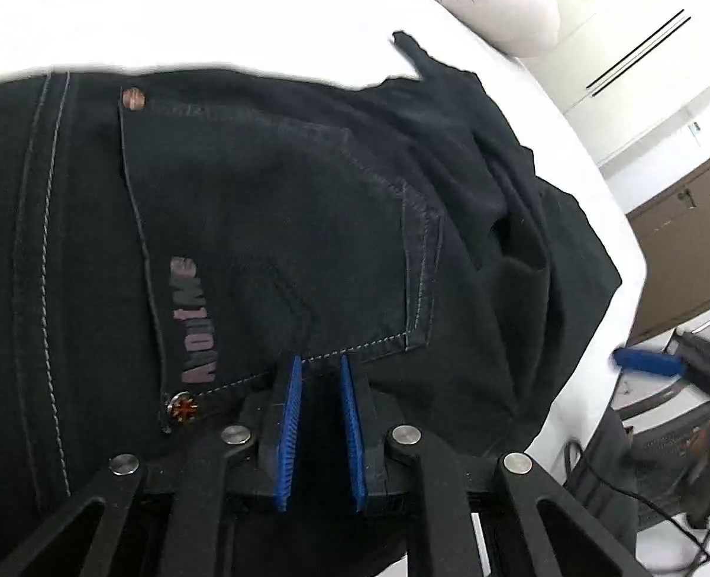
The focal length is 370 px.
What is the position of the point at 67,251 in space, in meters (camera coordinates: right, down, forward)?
(-0.095, -0.011, 0.094)

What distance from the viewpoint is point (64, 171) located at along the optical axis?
3.80 inches

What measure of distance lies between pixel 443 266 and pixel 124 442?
0.497ft

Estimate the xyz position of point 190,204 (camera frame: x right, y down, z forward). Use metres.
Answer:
(-0.060, -0.031, 0.124)

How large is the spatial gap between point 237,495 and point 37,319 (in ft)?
0.267

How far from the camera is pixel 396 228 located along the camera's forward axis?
6.67 inches

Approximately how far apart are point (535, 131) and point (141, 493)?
0.864 meters

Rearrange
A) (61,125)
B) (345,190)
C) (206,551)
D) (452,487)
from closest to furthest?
(206,551) → (452,487) → (61,125) → (345,190)

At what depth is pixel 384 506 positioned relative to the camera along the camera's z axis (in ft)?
0.237

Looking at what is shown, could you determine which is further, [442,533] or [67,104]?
[67,104]

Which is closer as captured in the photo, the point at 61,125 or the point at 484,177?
the point at 61,125

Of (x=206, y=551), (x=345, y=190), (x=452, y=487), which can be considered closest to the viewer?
(x=206, y=551)

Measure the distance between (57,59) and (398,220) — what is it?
24.9cm

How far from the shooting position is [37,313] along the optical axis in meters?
0.082

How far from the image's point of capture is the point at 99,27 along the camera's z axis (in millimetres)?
176

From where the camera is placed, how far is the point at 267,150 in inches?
5.71

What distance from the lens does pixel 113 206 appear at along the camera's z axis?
10.8 cm

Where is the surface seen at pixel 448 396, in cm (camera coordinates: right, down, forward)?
(4.2, 4.7, 15.4)

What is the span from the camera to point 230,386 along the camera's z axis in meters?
0.117

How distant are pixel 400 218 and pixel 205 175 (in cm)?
9.1

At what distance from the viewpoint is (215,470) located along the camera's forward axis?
7.0cm

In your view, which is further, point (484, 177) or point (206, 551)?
point (484, 177)

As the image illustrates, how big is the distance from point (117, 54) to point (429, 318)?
10.48 inches
